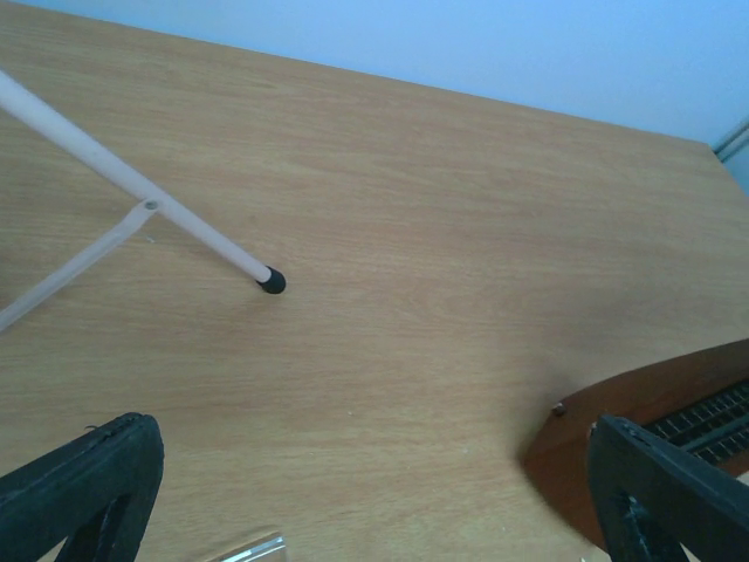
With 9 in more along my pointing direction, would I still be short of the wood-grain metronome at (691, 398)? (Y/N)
N

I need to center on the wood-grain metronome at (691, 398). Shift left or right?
Right

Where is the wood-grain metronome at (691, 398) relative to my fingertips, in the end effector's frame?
8.2 in to the right, then 5.1 in down, then 6.5 in forward

